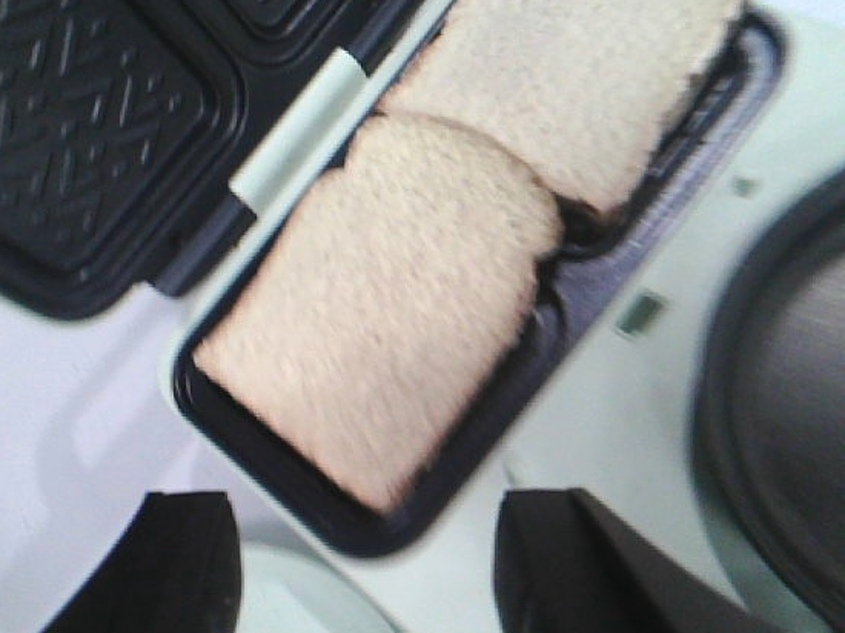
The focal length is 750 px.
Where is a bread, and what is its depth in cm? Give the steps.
Position in the image: (389, 300)
Endpoints: (287, 441), (498, 148)
Apparent size = sqrt((498 - 287)^2 + (441 - 148)^2) = 361 px
True size: about 11.5 cm
Distance from the camera = focal length * true size / apparent size = 750 * 11.5 / 361 = 23.9 cm
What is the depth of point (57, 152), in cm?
26.8
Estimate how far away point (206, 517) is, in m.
0.10
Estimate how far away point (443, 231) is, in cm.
23.6
